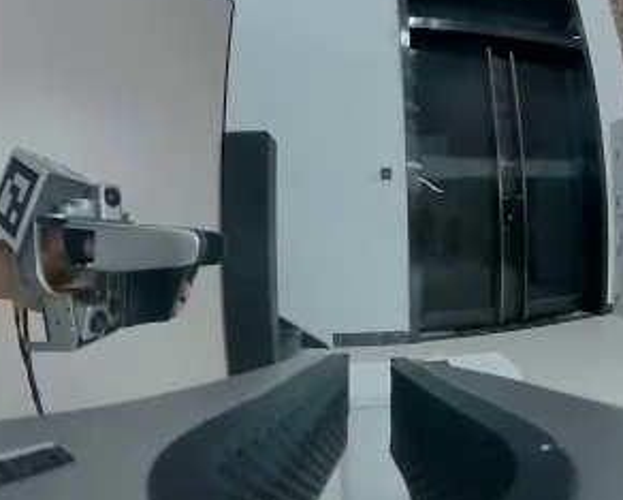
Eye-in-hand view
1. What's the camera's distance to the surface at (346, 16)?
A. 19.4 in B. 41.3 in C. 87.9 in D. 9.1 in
C.
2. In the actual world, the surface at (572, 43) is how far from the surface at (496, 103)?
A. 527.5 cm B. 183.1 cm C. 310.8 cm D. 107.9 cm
D.
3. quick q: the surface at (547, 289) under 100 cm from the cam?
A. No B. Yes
A.
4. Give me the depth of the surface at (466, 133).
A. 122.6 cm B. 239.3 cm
B.
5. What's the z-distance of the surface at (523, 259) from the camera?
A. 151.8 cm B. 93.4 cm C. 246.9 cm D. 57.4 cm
C.
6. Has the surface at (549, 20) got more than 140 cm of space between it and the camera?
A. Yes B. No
A.
